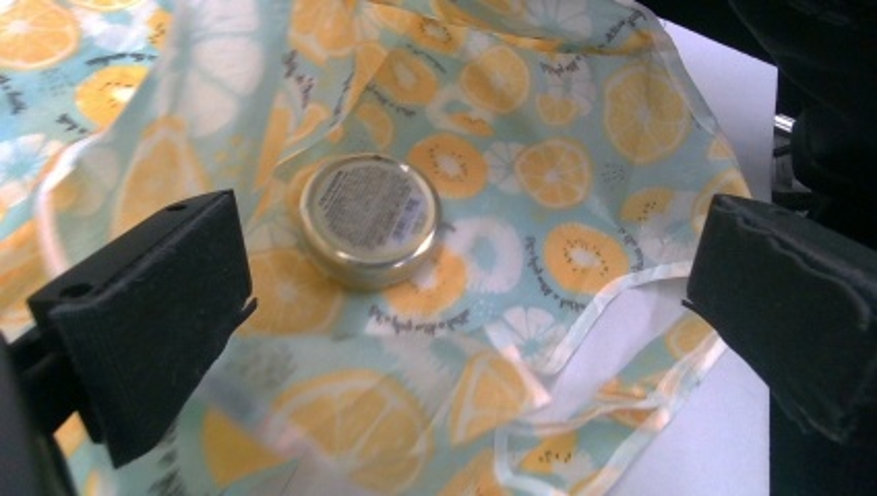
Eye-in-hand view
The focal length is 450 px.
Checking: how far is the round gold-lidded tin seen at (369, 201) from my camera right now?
21.9cm
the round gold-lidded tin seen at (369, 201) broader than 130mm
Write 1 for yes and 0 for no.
0
